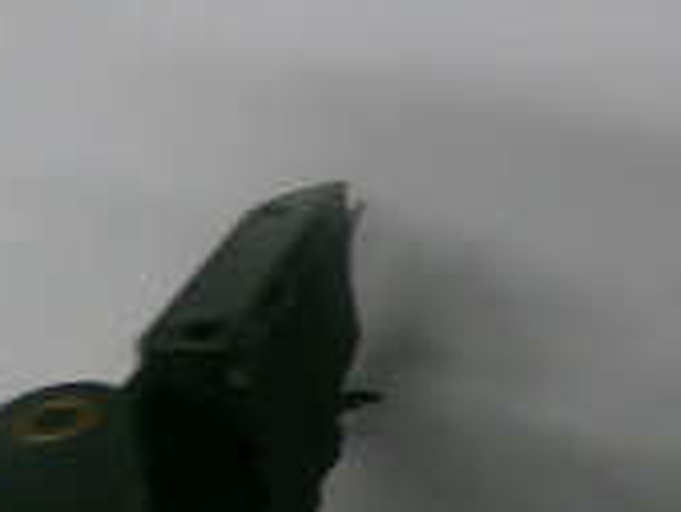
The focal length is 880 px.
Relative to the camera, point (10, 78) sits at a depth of 15 cm.
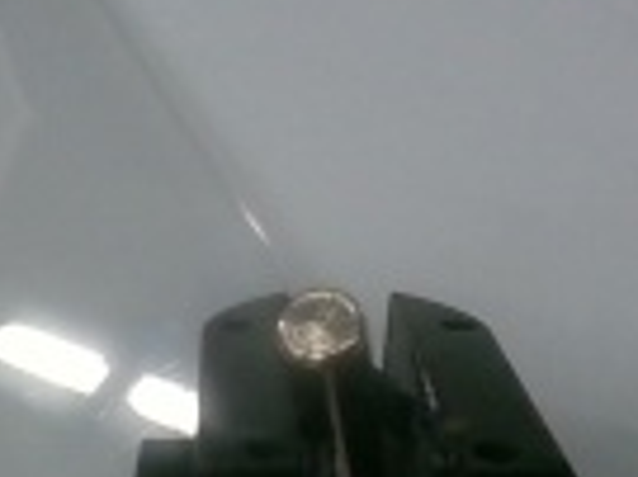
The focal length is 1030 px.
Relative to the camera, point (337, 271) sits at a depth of 16 cm.
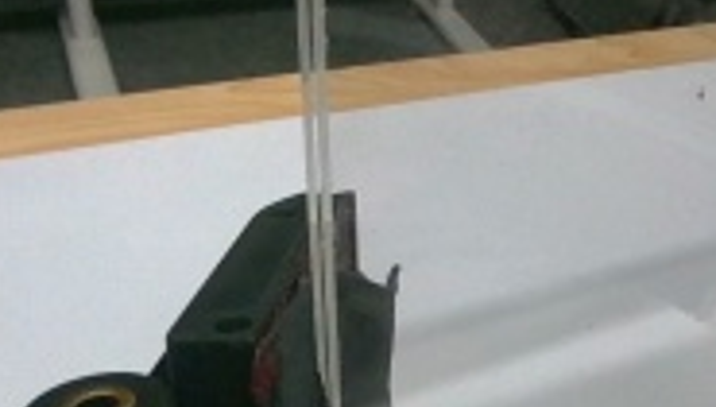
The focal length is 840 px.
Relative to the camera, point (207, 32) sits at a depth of 185 cm.
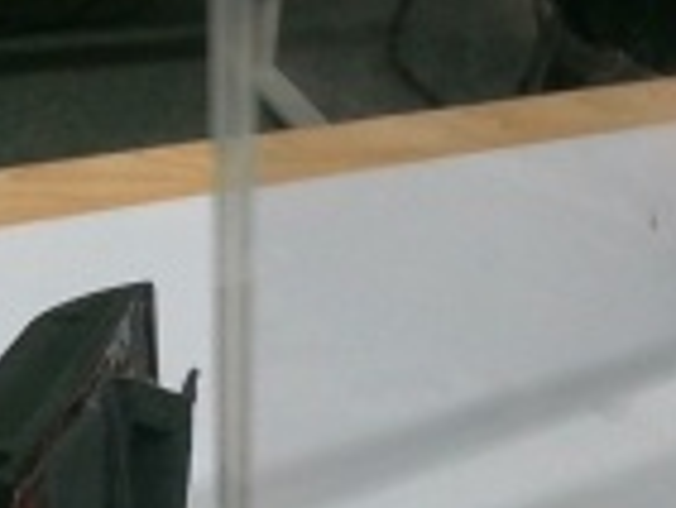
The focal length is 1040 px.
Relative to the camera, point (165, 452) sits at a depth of 9 cm.
